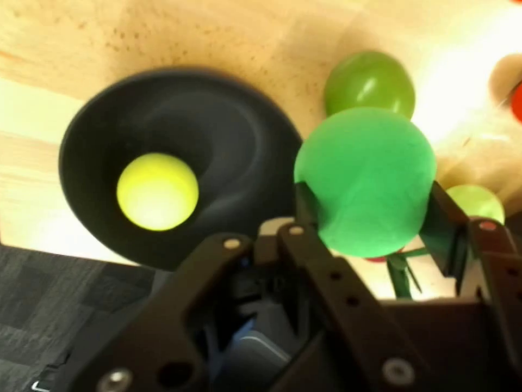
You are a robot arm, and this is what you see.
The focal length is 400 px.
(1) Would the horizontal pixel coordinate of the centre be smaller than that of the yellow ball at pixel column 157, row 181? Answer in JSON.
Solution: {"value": "no"}
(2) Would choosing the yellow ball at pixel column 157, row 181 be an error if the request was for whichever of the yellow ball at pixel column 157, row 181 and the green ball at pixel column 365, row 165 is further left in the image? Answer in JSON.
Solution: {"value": "no"}
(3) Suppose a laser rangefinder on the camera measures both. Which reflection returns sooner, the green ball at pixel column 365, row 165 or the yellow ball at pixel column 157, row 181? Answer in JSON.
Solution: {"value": "the green ball"}
